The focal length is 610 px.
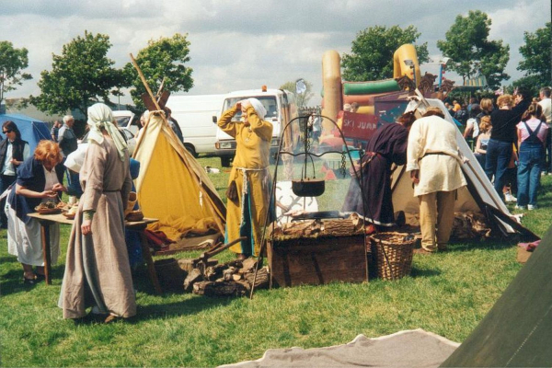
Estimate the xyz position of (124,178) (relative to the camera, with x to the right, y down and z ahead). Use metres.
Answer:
(-1.29, -0.04, 5.22)

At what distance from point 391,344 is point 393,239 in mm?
1870

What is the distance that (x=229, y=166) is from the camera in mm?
18250

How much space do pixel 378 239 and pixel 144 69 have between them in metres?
33.7

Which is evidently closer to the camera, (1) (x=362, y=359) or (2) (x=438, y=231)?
(1) (x=362, y=359)

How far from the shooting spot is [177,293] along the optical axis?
5848 mm

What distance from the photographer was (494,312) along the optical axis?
2.72m

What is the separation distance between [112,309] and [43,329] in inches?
23.7

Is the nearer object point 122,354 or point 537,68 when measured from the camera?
point 122,354

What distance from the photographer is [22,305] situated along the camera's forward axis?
5.80 metres

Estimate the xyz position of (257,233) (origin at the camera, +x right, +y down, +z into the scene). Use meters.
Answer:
(-0.21, 0.55, 6.93)

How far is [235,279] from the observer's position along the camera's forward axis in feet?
19.5

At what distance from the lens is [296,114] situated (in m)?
20.4

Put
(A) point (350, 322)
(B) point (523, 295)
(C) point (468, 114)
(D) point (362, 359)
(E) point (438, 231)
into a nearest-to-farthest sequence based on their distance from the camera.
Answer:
(B) point (523, 295) → (D) point (362, 359) → (A) point (350, 322) → (E) point (438, 231) → (C) point (468, 114)

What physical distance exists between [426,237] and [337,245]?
5.56ft

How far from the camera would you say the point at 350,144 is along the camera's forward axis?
1541 cm

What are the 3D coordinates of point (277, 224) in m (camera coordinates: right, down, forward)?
(0.01, 0.41, 6.27)

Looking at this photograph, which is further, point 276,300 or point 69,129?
point 69,129

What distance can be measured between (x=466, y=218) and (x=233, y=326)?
13.3 feet

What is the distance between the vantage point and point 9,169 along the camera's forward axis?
8.95m

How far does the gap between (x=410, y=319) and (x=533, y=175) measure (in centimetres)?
541

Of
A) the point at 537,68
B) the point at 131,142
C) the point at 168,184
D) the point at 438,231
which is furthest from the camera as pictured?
the point at 537,68

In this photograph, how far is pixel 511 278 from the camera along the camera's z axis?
5844 mm
